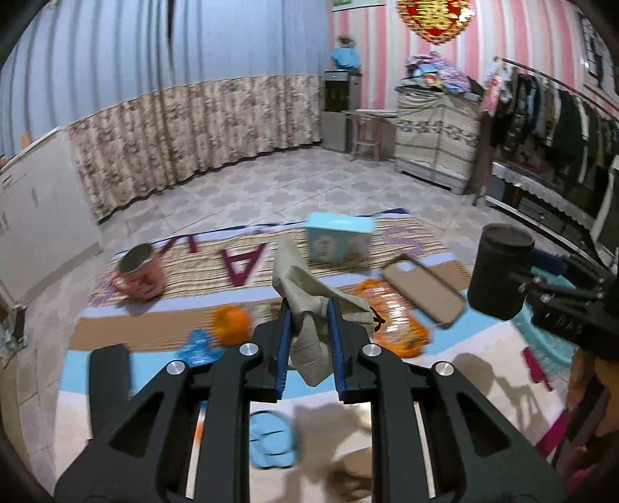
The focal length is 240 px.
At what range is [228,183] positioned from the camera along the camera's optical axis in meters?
2.003

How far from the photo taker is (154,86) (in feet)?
4.549

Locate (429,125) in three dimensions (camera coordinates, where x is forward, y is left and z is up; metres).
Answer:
(1.712, -1.051, 1.055)

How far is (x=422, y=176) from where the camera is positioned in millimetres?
2011

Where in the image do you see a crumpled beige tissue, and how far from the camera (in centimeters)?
(306, 298), 11.9 centimeters

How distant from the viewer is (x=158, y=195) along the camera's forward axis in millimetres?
1901

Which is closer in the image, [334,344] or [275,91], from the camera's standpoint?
[334,344]

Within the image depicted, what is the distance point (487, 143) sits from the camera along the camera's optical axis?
157.1 centimetres

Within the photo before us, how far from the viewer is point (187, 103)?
67.92 inches

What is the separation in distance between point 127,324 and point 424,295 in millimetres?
466

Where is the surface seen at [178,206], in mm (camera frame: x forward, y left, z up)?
(1695, 1048, 321)

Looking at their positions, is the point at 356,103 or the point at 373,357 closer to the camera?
the point at 373,357

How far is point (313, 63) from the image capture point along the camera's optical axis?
7.650 ft

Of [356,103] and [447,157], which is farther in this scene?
[356,103]

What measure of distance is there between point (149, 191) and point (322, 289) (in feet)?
7.783

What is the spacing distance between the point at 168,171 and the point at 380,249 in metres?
2.188

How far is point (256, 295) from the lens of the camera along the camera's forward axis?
34.5 cm

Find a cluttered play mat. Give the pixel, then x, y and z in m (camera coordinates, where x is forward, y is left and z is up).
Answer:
(116, 329), at (0.269, 0.304, -0.131)

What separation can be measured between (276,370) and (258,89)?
2.752m
